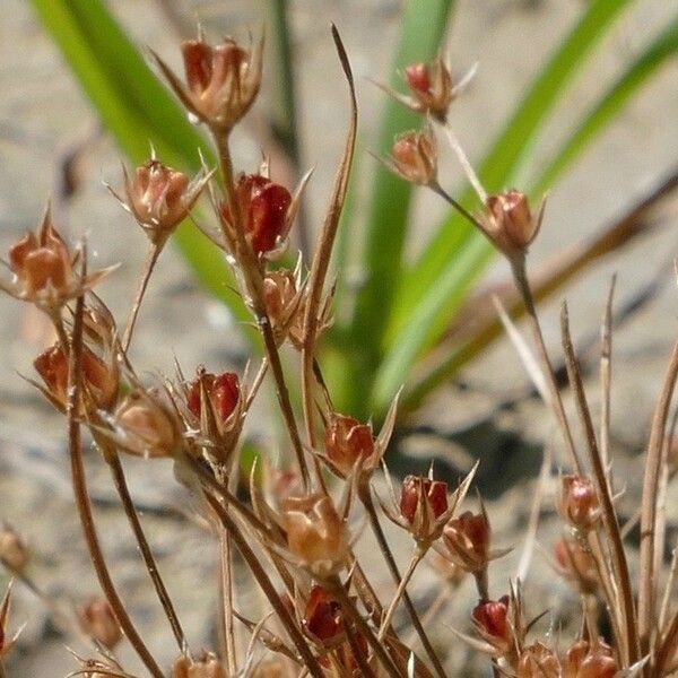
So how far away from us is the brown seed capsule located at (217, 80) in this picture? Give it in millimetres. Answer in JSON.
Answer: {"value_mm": 99}
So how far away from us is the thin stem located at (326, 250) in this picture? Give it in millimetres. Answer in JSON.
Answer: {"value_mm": 111}
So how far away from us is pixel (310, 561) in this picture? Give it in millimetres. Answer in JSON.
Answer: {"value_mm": 92}
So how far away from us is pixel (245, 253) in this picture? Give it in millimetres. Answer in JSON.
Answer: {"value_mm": 103}
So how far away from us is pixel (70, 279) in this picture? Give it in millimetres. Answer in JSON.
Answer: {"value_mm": 99}
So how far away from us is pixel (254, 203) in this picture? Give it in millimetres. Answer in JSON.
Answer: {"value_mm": 106}
